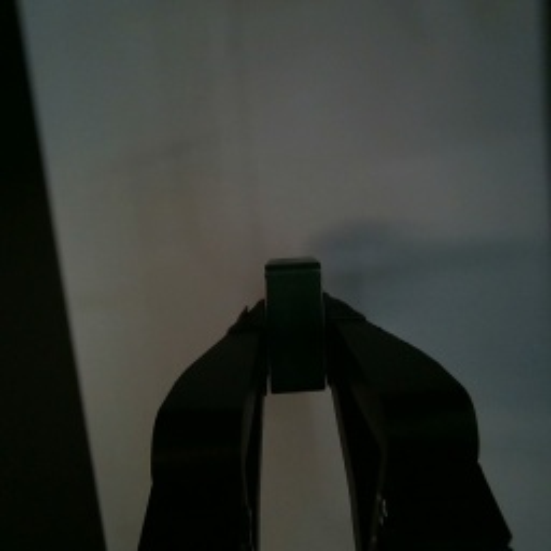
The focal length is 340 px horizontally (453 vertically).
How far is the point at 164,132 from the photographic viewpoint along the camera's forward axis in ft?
0.66

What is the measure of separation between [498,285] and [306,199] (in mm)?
112

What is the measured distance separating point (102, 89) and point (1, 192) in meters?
0.08

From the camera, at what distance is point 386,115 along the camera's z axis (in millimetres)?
184

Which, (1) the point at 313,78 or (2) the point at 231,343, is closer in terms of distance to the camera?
(2) the point at 231,343

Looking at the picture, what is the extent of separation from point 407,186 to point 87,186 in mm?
192

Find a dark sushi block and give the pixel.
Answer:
[293, 280]

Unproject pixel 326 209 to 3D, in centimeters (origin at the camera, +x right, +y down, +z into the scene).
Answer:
(2.7, -2.8, 19.1)

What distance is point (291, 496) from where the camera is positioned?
8.04 inches

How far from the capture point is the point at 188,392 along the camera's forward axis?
0.08 meters

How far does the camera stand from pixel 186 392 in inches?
3.15

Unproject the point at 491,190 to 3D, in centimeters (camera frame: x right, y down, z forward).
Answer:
(11.6, -3.5, 18.0)

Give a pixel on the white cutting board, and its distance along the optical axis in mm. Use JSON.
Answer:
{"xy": [323, 130], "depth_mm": 190}

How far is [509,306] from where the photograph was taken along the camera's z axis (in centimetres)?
18.5

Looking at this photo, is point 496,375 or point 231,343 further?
point 496,375

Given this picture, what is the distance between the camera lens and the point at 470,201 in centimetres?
18.2

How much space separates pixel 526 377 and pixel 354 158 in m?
0.13

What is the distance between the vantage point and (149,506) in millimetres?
68
